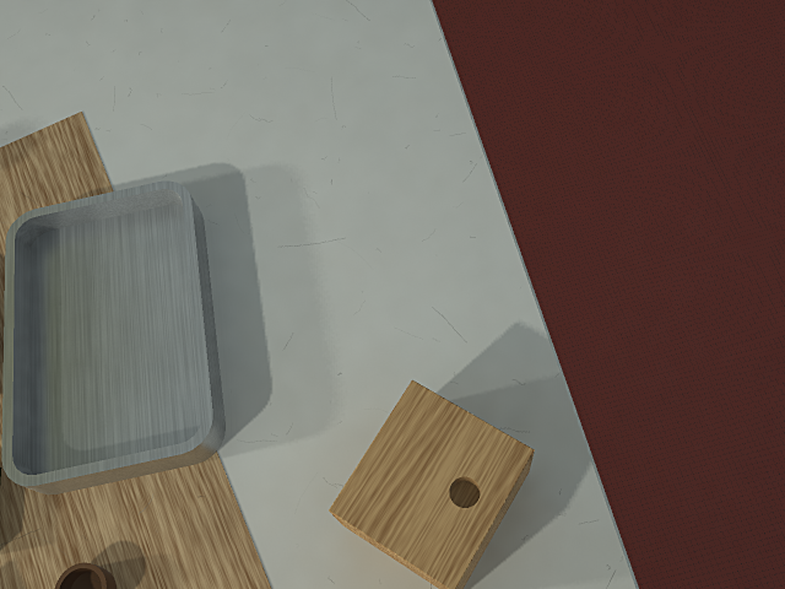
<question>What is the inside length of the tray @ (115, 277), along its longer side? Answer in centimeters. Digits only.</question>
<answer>18.0</answer>
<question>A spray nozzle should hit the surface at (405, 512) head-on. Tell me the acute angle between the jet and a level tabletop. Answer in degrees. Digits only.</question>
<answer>90</answer>
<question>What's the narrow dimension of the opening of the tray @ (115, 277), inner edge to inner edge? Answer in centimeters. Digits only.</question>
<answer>11.7</answer>
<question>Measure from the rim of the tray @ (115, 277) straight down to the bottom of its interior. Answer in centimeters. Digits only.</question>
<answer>2.0</answer>
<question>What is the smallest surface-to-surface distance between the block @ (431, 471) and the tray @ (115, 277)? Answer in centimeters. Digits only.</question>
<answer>9.3</answer>
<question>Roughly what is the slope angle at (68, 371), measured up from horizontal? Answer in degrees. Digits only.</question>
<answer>0</answer>
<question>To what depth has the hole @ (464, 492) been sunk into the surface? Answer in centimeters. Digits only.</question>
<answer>1.1</answer>
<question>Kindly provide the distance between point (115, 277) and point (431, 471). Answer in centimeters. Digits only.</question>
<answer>26.5</answer>
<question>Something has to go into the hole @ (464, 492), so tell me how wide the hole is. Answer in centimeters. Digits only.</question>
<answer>1.6</answer>
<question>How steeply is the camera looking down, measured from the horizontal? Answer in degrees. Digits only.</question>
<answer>65</answer>
